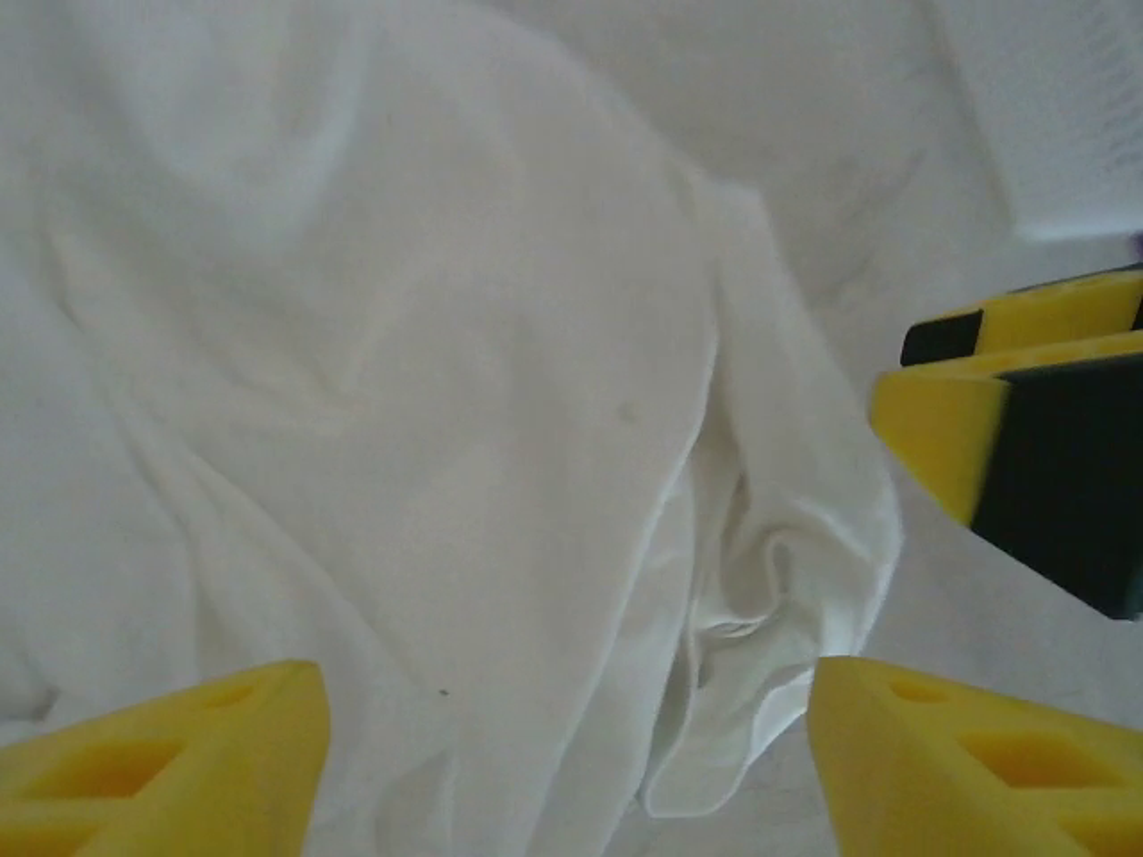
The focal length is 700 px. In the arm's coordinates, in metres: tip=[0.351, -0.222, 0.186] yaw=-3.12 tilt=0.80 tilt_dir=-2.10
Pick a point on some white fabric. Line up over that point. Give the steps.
White fabric: pixel (406, 382)
Where the gripper would land: (338, 624)
Gap right in the image ≈ 0.020 m
Gap up in the image ≈ 0.085 m
Image right, in the arm's axes = (cos(yaw), sin(yaw)) = (cos(-3.12), sin(-3.12)) = (-1.000, -0.022)
Image up, in the arm's axes = (-sin(yaw), cos(yaw)) = (0.022, -1.000)
Move = gap right × image right + gap up × image up = 0.020 × (-1.000, -0.022) + 0.085 × (0.022, -1.000) = (-0.018, -0.085) m
New position = tip + move = (0.351, -0.222) + (-0.018, -0.085) = (0.333, -0.307) m
Length of the move = √((-0.018)² + (-0.085)²) = 0.087 m
Already lined up (within 0.02 m)? 0.087 ≥ 0.02, so no
